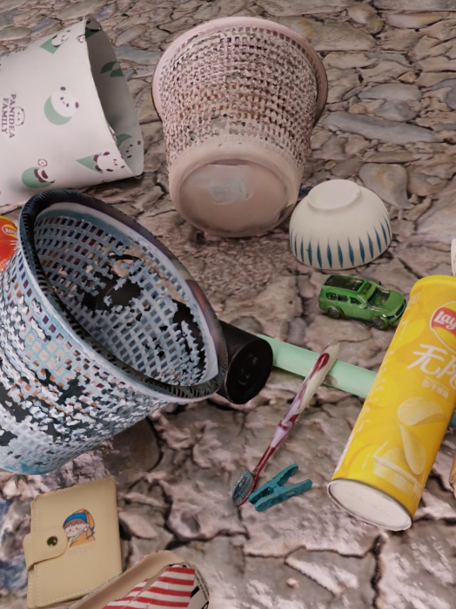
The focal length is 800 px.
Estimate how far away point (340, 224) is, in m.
0.878
